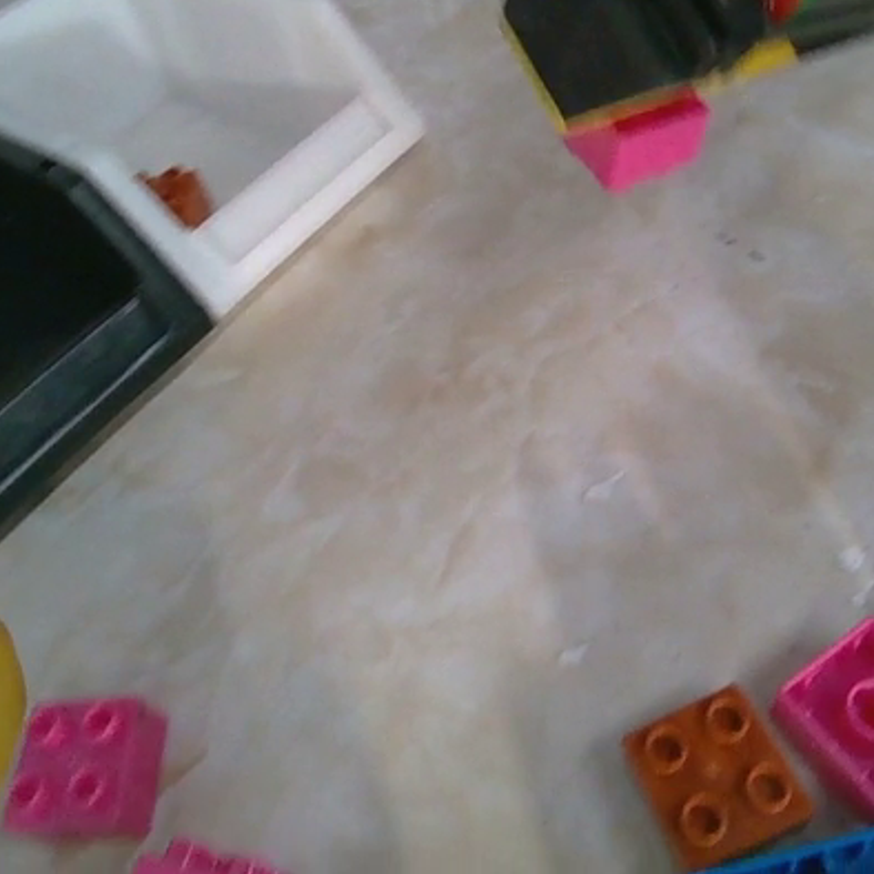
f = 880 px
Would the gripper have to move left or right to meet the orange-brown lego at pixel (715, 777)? right
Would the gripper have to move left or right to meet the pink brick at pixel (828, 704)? right
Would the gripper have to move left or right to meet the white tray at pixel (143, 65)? left
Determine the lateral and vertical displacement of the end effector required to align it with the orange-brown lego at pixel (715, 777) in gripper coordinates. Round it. 6cm to the right, 10cm down
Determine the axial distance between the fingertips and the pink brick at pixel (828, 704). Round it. 8cm
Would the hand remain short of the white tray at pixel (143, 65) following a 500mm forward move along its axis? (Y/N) N
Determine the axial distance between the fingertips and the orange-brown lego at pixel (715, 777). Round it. 6cm
